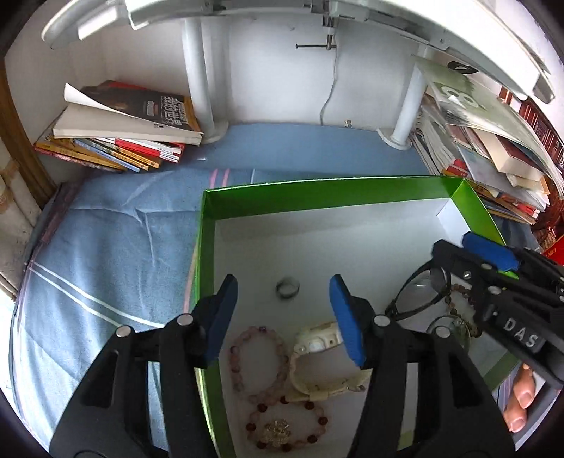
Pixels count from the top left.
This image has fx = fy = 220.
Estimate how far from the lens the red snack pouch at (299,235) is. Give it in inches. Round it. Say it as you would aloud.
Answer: Not found
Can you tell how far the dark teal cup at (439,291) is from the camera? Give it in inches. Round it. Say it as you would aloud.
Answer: Not in this picture
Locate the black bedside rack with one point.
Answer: Not visible
